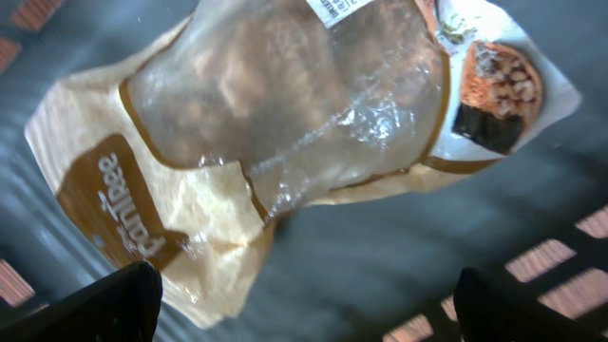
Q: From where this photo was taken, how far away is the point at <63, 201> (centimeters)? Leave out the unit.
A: 15.6
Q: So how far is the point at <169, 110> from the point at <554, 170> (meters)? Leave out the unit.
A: 0.186
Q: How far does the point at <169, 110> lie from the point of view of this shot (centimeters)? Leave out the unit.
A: 13.6
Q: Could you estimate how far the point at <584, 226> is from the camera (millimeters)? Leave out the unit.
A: 150
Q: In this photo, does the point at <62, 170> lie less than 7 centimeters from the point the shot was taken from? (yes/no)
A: No.
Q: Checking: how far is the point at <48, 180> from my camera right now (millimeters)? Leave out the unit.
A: 162
